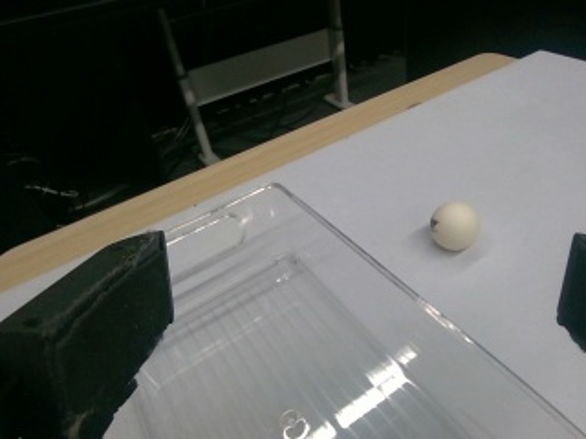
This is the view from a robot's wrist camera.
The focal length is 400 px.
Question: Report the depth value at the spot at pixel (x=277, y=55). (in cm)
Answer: 180.1 cm.

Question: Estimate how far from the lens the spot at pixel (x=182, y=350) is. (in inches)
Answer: 12.0 in.

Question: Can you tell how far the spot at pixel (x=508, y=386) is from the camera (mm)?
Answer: 241 mm.

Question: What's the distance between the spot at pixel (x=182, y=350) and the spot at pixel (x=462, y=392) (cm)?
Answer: 20.0 cm.

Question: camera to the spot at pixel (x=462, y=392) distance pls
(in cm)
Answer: 24.5 cm.

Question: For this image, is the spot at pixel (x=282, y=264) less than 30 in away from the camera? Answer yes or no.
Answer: Yes.

